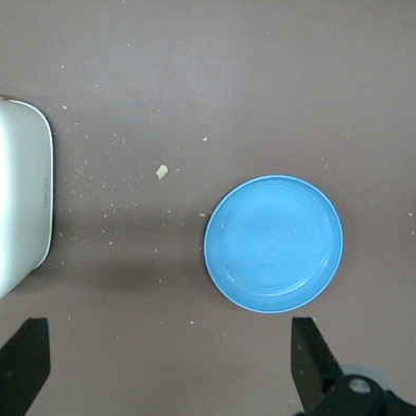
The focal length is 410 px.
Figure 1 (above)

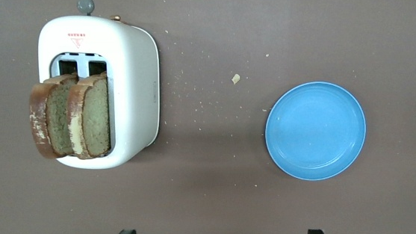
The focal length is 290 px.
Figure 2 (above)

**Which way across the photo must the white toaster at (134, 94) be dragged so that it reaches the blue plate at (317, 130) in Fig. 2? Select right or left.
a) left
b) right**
b) right

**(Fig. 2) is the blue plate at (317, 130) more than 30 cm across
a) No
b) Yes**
a) No

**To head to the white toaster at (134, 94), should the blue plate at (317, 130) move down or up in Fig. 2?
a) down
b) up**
b) up

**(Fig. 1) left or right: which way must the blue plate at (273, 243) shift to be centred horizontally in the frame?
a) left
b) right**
a) left

